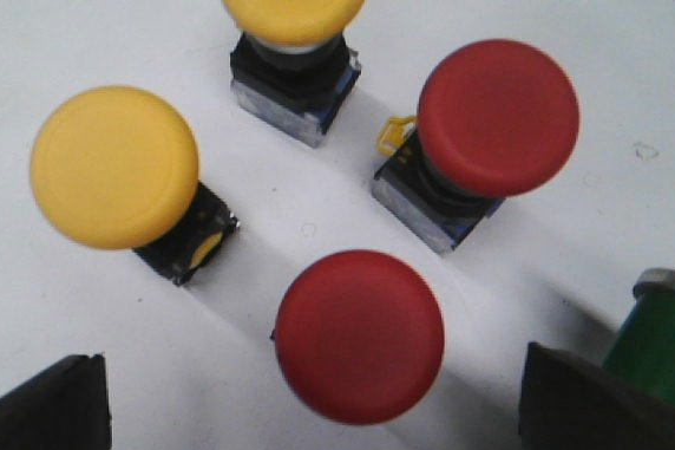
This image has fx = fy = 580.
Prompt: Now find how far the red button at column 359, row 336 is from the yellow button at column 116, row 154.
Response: About 0.069 m.

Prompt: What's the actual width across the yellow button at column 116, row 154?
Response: About 0.037 m.

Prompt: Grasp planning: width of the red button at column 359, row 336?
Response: About 0.038 m.

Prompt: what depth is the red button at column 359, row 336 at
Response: About 0.128 m.

